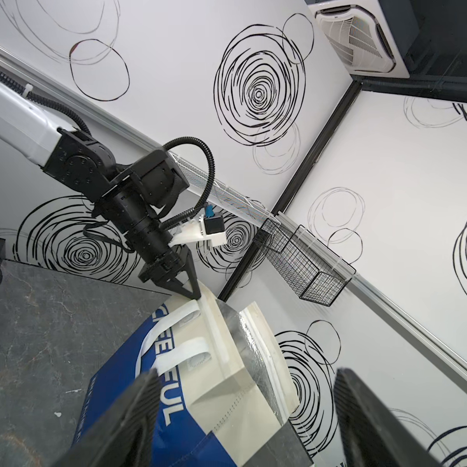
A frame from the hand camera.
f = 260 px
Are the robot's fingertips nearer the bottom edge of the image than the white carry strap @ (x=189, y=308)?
Yes.
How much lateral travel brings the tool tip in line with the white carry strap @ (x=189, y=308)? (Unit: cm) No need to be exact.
Left 10 cm.
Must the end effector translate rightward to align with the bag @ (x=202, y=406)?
No.
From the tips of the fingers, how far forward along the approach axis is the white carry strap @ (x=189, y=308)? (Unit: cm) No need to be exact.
27 cm.
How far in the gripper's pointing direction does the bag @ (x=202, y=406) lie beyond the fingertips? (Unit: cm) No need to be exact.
13 cm.
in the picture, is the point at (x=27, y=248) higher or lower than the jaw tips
Higher.
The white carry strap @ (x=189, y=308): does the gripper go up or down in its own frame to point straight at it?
Down.
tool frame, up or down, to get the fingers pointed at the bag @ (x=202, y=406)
Down.
